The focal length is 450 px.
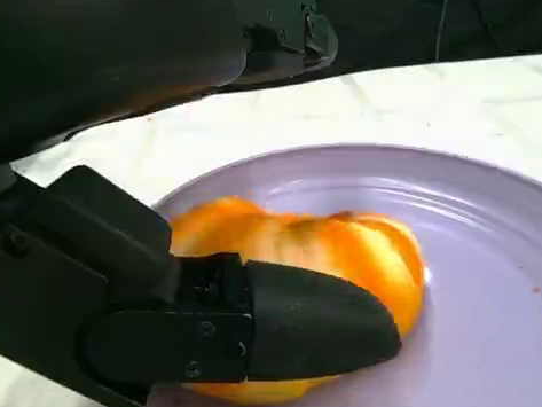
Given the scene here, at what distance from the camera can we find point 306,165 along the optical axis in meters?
0.250

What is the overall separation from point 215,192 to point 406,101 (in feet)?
0.763

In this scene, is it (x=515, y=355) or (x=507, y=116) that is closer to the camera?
(x=515, y=355)

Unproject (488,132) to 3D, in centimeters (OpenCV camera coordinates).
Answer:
(15.7, -5.2, 33.1)

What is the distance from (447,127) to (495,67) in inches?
6.30

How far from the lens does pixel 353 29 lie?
0.686m

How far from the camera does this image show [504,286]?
7.22 inches

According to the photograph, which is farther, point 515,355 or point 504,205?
point 504,205

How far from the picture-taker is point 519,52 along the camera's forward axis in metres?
0.713

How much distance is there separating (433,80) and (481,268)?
28.4cm

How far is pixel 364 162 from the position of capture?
247mm

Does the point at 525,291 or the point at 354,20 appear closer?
the point at 525,291

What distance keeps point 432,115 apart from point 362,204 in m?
0.171

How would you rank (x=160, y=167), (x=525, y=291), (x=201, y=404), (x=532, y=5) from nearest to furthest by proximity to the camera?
(x=201, y=404) < (x=525, y=291) < (x=160, y=167) < (x=532, y=5)

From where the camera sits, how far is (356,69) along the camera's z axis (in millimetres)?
716

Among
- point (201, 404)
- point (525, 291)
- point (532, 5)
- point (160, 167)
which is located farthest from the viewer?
point (532, 5)

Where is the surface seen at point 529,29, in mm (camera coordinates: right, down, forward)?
(395, -267, 693)

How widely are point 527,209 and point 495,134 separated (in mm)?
142

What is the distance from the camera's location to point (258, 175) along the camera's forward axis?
0.800ft

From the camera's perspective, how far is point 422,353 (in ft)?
0.528

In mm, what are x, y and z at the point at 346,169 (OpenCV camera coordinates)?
(41, -19, 248)

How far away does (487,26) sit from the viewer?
0.691 m

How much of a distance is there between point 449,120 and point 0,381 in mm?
331
